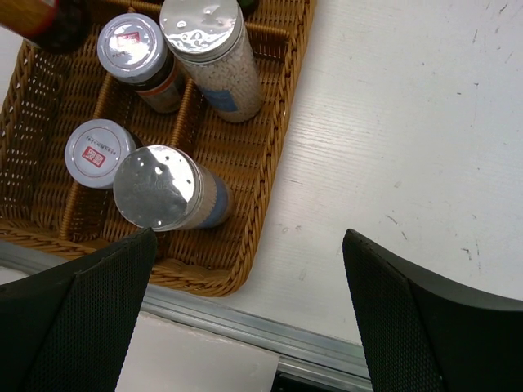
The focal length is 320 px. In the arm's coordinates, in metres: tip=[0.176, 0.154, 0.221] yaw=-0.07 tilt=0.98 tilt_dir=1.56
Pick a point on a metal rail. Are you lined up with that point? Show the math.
Metal rail: at (244, 318)
Going straight down, the gripper lands at: (274, 233)
Error right in the picture ≈ -0.032 m
Error up in the picture ≈ -0.095 m
Picture right, in the arm's axes = (cos(yaw), sin(yaw)) = (cos(-0.07), sin(-0.07)) = (0.998, -0.070)
Picture up, in the arm's axes = (-sin(yaw), cos(yaw)) = (0.070, 0.998)
Move = error right × picture right + error up × picture up = -0.032 × (0.998, -0.070) + (-0.095) × (0.070, 0.998) = (-0.039, -0.093) m
New position = tip + move = (0.176, 0.154) + (-0.039, -0.093) = (0.137, 0.061) m
Length of the move = √((-0.039)² + (-0.093)²) = 0.101 m
Lined up (within 0.02 m)? 0.101 ≥ 0.02, so no
